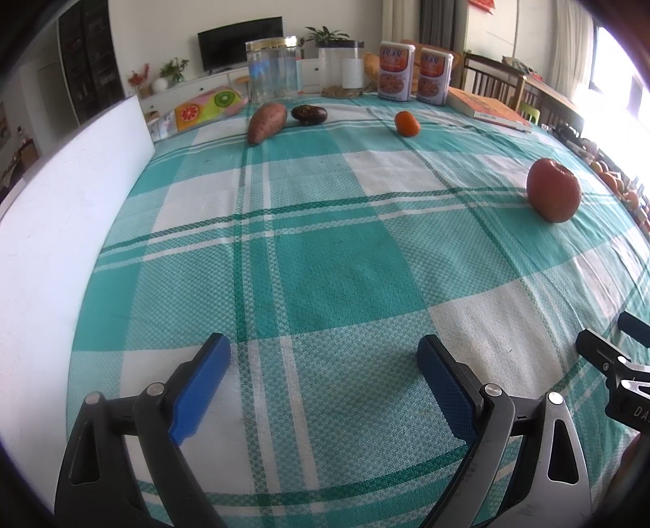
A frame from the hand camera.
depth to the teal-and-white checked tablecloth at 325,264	14.6 centimeters.
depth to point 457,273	13.9 centimeters.
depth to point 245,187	19.8 centimeters.
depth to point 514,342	10.8 centimeters.
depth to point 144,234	16.9 centimeters.
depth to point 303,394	10.2 centimeters.
